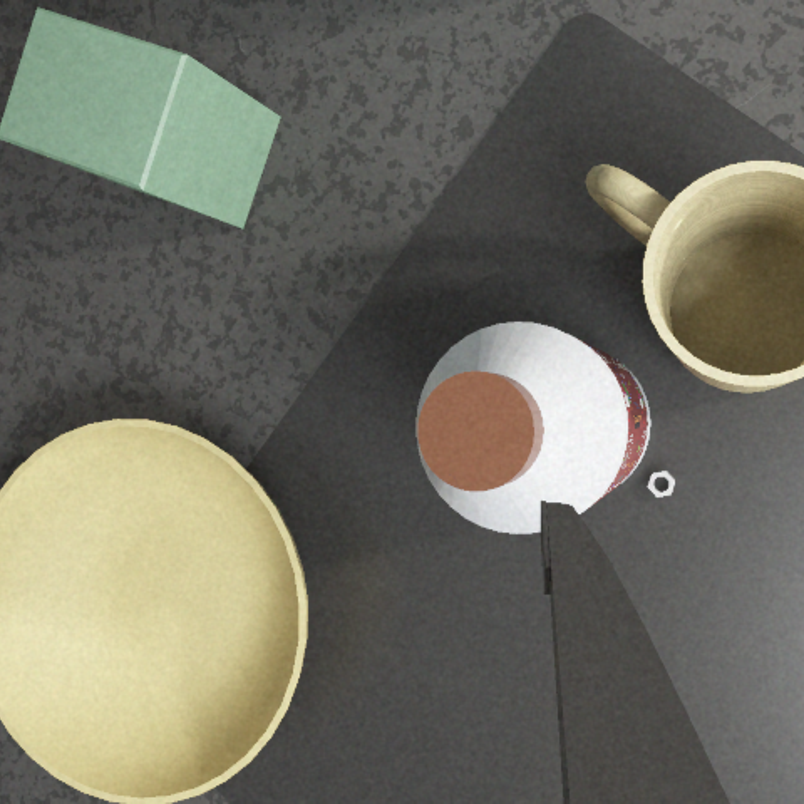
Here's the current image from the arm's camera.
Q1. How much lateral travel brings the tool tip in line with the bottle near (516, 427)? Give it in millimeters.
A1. right: 38 mm

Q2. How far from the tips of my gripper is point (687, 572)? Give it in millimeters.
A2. 259 mm

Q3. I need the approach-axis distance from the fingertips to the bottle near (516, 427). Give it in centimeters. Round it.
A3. 8 cm

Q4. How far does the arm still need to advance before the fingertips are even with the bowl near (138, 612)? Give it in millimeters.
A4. 232 mm

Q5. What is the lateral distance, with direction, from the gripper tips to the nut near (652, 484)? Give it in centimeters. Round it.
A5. right: 9 cm

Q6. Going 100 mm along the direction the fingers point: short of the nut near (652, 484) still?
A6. yes

